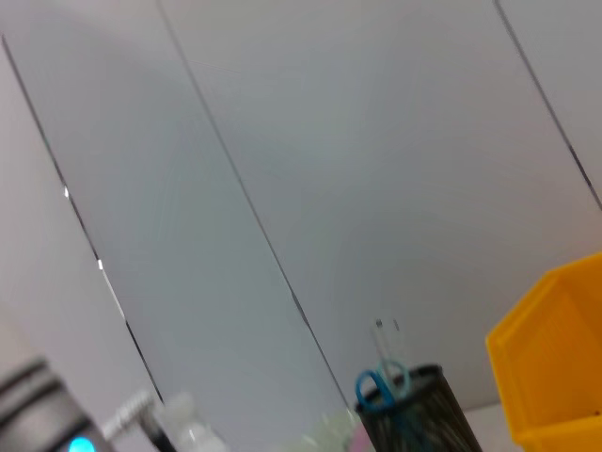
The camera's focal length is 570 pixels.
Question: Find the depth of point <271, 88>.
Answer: about 743 mm

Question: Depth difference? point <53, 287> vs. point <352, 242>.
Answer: about 257 mm

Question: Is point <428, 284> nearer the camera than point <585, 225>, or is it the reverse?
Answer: point <585, 225>

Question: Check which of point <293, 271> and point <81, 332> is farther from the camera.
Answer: point <81, 332>

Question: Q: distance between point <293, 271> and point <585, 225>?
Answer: about 373 mm

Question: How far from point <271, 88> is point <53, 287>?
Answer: about 533 mm

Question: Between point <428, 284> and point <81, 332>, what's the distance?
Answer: about 622 mm

